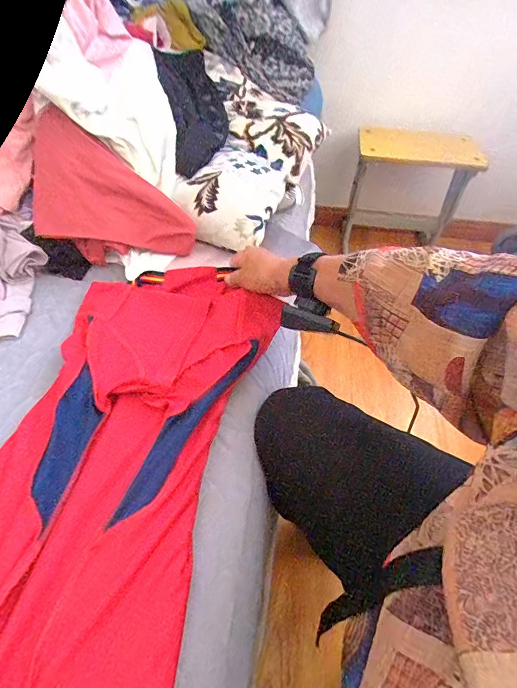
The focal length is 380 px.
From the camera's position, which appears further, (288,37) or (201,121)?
(288,37)

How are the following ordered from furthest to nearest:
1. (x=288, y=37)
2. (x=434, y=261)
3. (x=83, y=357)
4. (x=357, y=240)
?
(x=357, y=240) → (x=288, y=37) → (x=83, y=357) → (x=434, y=261)

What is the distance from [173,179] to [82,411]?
43.6 cm

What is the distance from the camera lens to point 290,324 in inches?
18.98

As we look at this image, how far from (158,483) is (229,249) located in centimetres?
39.7

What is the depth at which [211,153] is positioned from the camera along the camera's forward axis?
0.688 meters

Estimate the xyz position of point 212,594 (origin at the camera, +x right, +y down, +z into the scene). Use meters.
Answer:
(-0.039, 0.213, 0.322)

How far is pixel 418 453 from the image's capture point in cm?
41.8

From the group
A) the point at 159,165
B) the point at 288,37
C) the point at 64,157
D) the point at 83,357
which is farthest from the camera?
the point at 288,37

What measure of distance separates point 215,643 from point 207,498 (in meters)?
0.113

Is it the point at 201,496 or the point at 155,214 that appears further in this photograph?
the point at 155,214

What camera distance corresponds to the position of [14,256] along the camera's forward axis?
1.835 feet

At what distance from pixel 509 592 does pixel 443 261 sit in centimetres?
22.1

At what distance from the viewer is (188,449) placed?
395mm

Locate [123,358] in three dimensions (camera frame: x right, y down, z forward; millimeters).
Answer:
(-162, 17, 455)

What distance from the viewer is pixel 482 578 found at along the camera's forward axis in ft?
0.657

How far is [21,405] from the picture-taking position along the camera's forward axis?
0.433 metres

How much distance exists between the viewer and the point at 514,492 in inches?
7.45

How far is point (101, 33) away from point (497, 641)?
2.974 feet

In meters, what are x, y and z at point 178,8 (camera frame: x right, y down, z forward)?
(-0.171, -0.719, 0.803)

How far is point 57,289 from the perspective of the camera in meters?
0.577

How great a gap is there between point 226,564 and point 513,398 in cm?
27.6

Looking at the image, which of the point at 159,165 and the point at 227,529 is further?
the point at 159,165
